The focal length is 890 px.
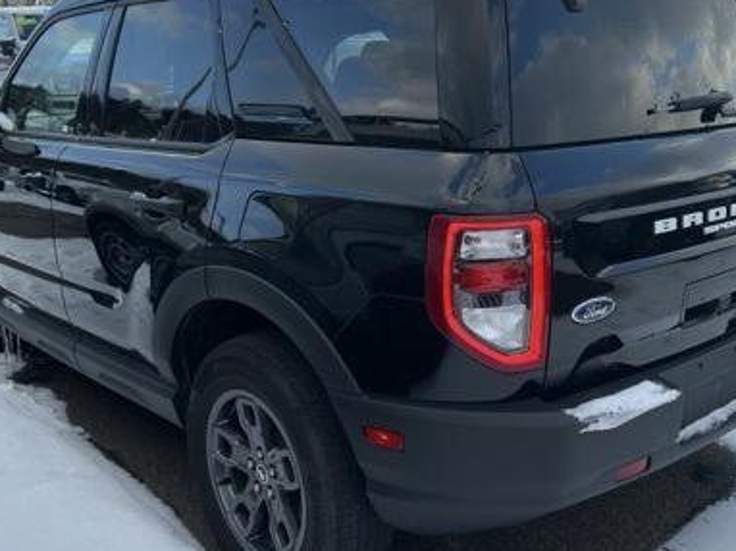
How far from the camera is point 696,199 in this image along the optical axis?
234cm

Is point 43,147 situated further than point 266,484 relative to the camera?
Yes

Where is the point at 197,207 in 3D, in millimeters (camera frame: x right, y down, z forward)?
(-504, -203, 2659)

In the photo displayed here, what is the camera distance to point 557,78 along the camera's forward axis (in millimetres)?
2162

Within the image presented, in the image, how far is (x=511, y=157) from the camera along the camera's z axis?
80.0 inches

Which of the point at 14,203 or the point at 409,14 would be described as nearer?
the point at 409,14

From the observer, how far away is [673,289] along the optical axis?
2307mm

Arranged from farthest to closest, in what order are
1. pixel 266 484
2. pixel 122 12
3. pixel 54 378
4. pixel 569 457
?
pixel 54 378 → pixel 122 12 → pixel 266 484 → pixel 569 457

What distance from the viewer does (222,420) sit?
2757mm

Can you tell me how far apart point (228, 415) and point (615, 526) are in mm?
1369

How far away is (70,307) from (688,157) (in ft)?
7.86

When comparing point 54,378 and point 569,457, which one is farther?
point 54,378

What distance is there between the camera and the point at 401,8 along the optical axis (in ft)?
7.28

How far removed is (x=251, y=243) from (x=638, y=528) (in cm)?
165

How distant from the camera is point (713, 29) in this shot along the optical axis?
2.64m

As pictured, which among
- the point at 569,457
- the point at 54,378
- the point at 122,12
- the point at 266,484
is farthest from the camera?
the point at 54,378

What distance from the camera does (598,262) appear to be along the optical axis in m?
2.11

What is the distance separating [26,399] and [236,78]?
2145mm

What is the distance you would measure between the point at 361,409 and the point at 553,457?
0.49 m

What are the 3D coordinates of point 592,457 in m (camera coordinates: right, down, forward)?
(0.53, 0.43, 2.10)

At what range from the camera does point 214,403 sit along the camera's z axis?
2.72 metres

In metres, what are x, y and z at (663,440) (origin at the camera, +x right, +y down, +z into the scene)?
(0.77, 0.43, 2.28)

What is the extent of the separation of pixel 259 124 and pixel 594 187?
99 cm
